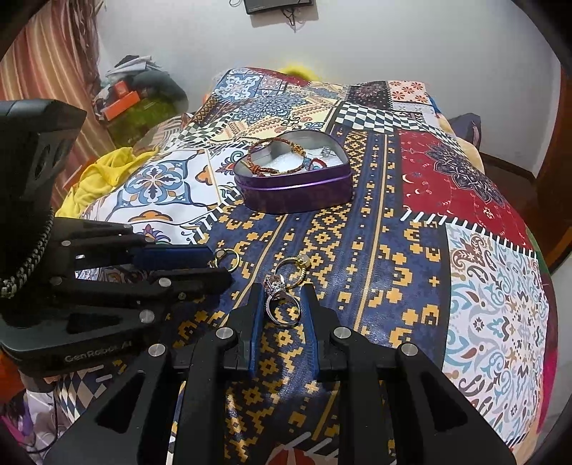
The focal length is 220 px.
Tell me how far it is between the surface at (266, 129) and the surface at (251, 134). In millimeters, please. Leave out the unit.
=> 22
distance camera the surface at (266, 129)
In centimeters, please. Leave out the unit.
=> 27.8
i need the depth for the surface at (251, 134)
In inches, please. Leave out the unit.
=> 10.8
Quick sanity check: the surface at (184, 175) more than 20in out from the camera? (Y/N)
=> N
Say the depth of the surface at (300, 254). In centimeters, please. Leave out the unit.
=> 14.4
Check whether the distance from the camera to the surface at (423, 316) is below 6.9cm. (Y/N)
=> N
